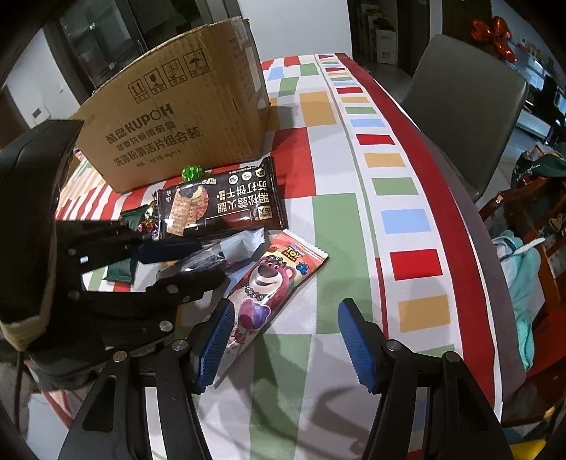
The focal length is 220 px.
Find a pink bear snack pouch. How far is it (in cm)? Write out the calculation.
Position in the image: (292, 259)
Edges: (237, 283), (274, 316)
Apparent size = sqrt((274 - 237)**2 + (316 - 283)**2) = 50 px
Physical size ~ 3.3 cm
Depth = focal length * physical size / apparent size = 220 * 3.3 / 50 = 14.5 cm
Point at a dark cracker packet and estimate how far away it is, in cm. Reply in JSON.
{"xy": [225, 203], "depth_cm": 16.9}
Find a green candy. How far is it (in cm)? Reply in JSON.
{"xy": [191, 173], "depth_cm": 20.4}
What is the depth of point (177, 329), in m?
0.15
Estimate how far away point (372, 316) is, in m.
0.13
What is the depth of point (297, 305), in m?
0.14
